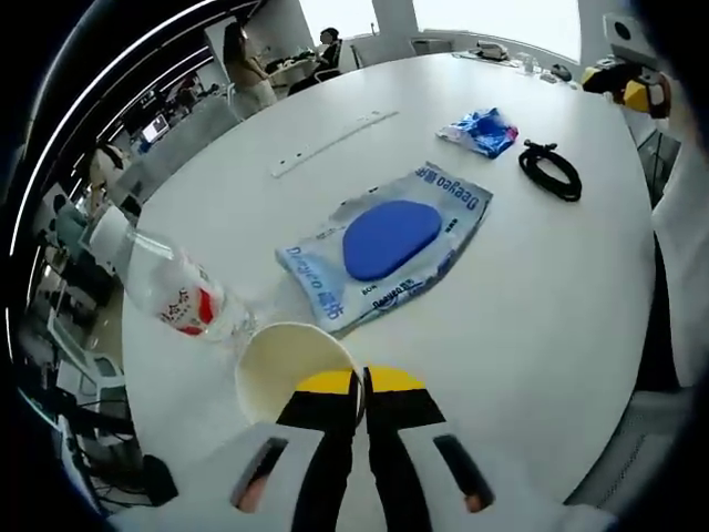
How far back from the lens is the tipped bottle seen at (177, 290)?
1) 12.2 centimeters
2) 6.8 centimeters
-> 1) 12.2 centimeters
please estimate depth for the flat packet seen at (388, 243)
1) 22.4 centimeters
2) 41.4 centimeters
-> 1) 22.4 centimeters
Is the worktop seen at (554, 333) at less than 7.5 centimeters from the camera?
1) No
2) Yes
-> 1) No
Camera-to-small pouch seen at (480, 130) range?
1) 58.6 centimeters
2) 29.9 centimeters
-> 2) 29.9 centimeters
